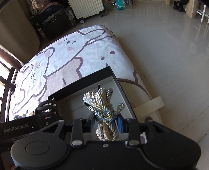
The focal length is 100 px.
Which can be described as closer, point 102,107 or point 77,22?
point 102,107

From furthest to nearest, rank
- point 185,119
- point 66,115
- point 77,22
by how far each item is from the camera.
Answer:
point 77,22 > point 185,119 > point 66,115

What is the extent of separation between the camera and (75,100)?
297 mm

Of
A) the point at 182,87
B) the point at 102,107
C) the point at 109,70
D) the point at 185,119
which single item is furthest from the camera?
the point at 182,87

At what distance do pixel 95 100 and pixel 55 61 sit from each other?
0.40m

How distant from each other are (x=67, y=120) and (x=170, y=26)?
1087 mm

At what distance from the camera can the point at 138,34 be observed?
2.086 ft

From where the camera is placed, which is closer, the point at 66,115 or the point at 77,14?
the point at 66,115

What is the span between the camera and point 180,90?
0.40m

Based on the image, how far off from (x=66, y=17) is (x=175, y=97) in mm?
1212

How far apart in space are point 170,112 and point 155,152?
1.405 ft

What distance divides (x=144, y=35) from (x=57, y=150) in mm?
807

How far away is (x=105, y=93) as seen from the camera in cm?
13.7

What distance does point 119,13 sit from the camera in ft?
2.95

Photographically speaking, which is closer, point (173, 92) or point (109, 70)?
point (109, 70)

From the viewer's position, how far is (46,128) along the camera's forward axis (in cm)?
7.0

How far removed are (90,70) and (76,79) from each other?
57mm

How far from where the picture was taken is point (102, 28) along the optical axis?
46.4 centimetres

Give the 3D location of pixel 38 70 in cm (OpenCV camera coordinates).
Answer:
(-37.7, -11.1, 43.4)

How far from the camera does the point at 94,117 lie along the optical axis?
12.4cm

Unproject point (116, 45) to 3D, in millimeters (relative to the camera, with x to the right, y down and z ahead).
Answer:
(43, -190, 379)

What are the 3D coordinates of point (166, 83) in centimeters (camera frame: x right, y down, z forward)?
(31.0, -3.8, 43.2)

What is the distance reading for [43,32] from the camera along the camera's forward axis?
0.80 meters
